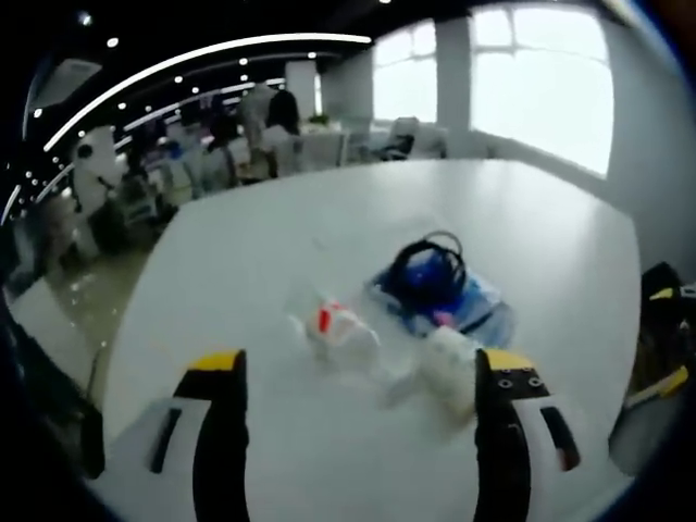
Input: Which is further into the scene, the bottle seen at <339, 332> or point <266, 150>? Answer in a sentence.
Output: I think point <266, 150>.
Input: Between point <259, 277> and point <413, 388>, which is nearer the lens? Answer in a sentence.
Output: The closer one is point <413, 388>.
Input: Which is nearer in depth, point <228, 269> or point <287, 317>? Answer in a sentence.
Output: It's point <287, 317>.
Input: How far does the camera sit from point <338, 88> (millimetres)? No need to be exact. Answer in a sentence.
Output: I'd estimate 4612mm.
Input: Estimate depth: point <350, 94>. Use millimetres. No need to be exact. Answer in a sentence.
Output: I'd estimate 4325mm.
Input: If you measured straight from the bottle seen at <339, 332> to point <350, 94> with a ruler, what would you get (millimetres)? No need to be exact. Tell me briefly.
Output: Estimated: 5568mm.
Input: Could you tell me how far apart point <338, 88> and point <287, 317> really are (millimetres)? No need to be exact. Answer in a sentence.
Output: That's roughly 6046mm.
